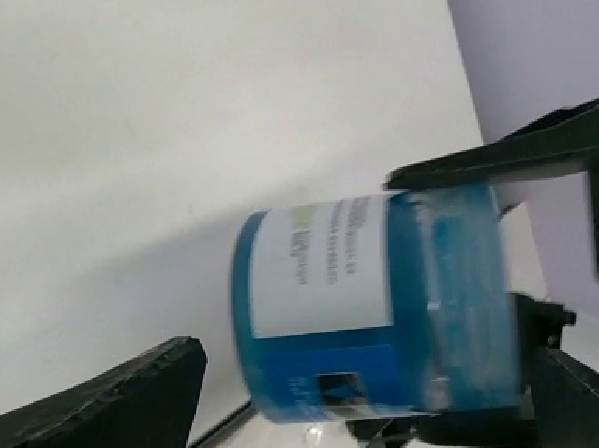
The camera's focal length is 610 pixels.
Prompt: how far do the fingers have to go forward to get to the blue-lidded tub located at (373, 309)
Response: Something like 0.7cm.

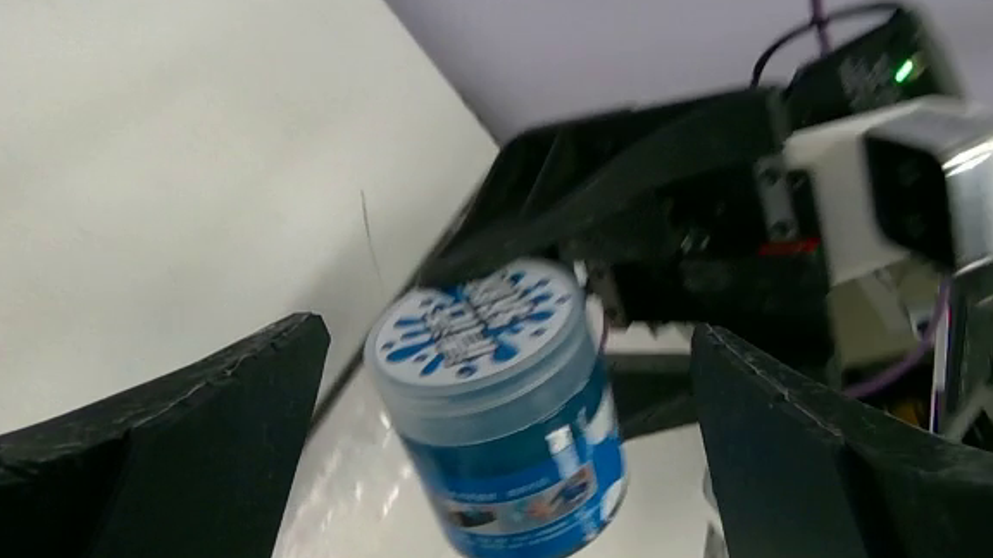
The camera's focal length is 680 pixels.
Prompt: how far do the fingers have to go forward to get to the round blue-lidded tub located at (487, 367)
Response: Something like 0.9cm.

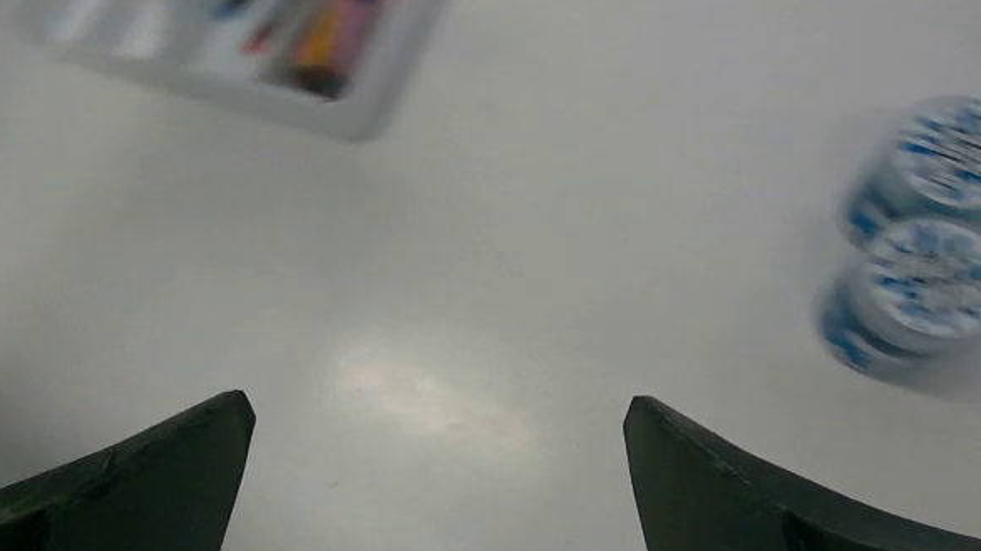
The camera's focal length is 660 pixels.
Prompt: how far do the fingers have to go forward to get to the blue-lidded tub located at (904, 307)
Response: Something like 12.5cm.

